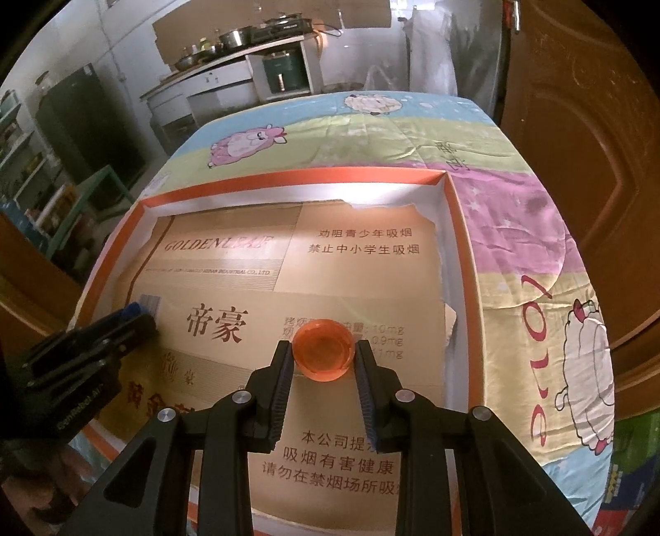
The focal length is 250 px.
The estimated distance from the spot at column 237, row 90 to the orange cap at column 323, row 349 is 193 cm.
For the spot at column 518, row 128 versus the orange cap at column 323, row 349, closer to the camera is the orange cap at column 323, row 349.
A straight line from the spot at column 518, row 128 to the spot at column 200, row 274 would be 93 cm long.
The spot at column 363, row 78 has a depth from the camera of 136 cm.
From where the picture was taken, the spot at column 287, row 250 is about 17 cm away.
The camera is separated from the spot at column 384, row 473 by 10 cm.
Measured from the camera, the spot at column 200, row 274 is 17 cm away.
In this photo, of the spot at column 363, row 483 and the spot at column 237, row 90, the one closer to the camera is the spot at column 363, row 483.
